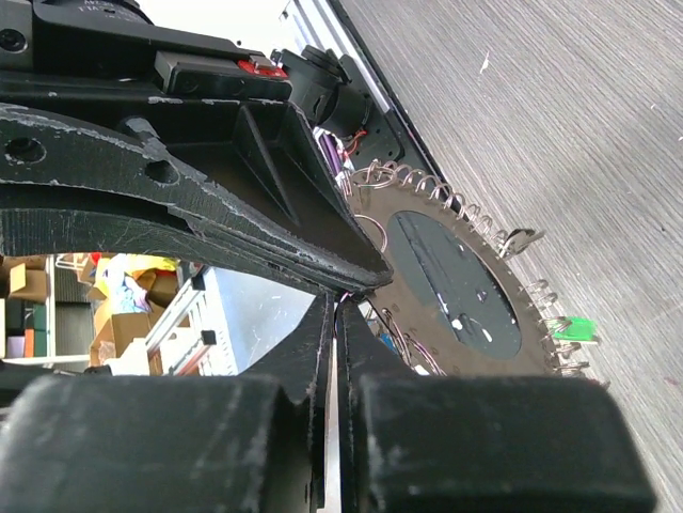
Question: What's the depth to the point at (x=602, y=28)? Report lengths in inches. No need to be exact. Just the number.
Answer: 14

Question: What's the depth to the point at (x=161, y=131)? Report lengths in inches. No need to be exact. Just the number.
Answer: 5

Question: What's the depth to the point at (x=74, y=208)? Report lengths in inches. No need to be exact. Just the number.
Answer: 5

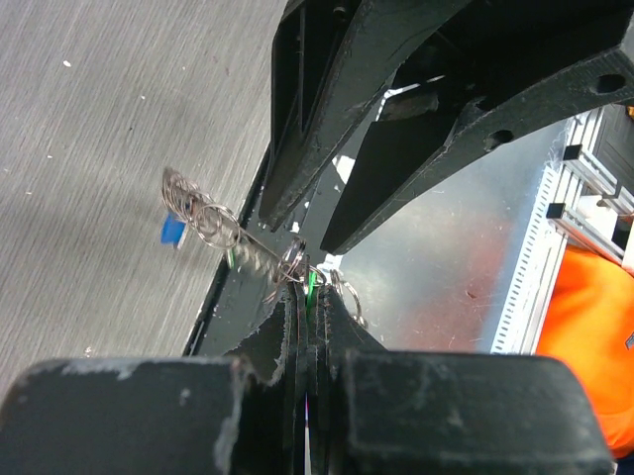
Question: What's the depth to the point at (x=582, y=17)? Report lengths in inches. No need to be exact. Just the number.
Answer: 4

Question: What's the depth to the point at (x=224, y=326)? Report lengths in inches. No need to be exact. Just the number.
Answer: 16

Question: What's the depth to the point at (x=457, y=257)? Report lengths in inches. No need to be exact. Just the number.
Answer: 23

